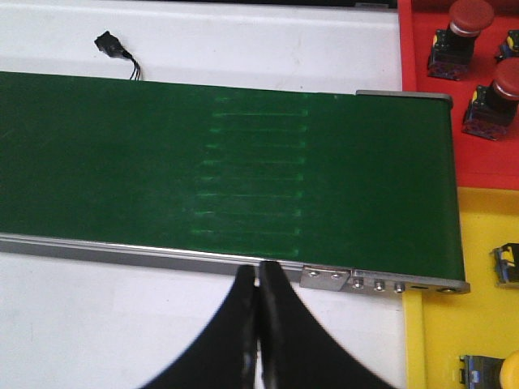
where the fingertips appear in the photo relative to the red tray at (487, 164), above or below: below
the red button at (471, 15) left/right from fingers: 7.3 in to the right
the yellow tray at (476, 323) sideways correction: 6.7 in to the right
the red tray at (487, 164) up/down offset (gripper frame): 1.7 in down
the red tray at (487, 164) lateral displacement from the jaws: 8.4 in to the right
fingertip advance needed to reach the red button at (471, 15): 11.5 in
